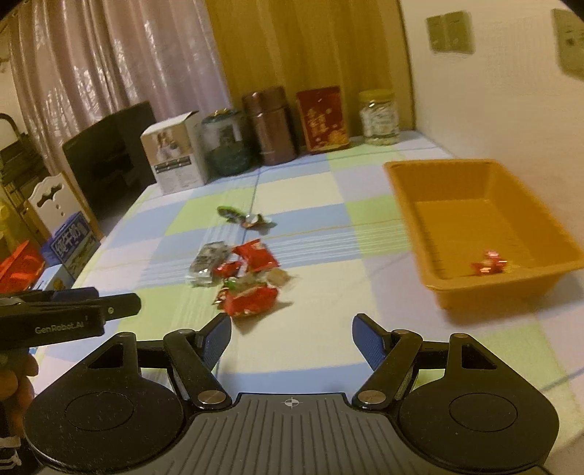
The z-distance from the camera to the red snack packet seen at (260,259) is 361 millimetres.
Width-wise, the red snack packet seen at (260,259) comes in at 33 millimetres.
